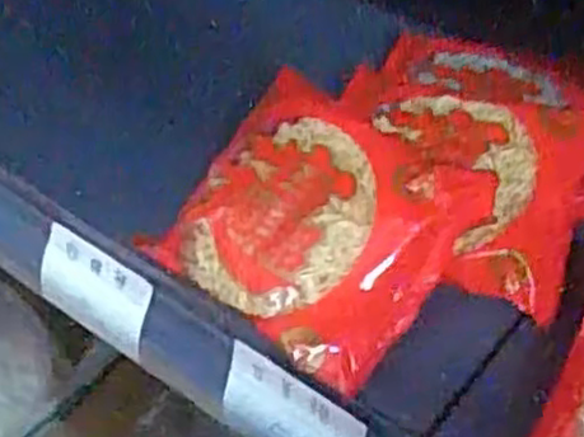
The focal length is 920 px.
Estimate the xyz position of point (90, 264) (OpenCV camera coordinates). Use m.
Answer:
(-0.097, 0.023, 0.451)

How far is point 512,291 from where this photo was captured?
16.01 inches

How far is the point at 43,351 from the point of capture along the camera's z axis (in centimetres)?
70.3

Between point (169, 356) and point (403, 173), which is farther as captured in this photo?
point (169, 356)

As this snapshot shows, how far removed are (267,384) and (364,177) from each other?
98mm

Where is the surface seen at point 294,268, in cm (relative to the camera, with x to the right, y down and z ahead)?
(0.1, 2.1, 39.2)

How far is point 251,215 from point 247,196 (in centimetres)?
1.2

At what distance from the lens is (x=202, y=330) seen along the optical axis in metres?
0.418

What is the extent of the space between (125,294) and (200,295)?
0.156 feet

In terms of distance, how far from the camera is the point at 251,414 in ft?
1.341

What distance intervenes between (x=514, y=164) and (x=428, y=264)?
3.11 inches

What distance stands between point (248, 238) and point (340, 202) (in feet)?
0.147

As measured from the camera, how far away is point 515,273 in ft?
1.323

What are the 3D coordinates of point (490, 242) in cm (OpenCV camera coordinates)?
(9.0, 1.1, 41.4)

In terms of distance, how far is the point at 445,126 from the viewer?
17.62 inches

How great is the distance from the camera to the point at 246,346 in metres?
0.401

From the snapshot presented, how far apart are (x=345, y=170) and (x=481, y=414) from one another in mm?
119

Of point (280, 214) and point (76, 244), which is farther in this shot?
point (76, 244)

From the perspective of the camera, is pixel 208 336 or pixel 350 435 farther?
pixel 208 336

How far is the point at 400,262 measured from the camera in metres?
0.388

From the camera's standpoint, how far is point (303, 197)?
1.324 feet
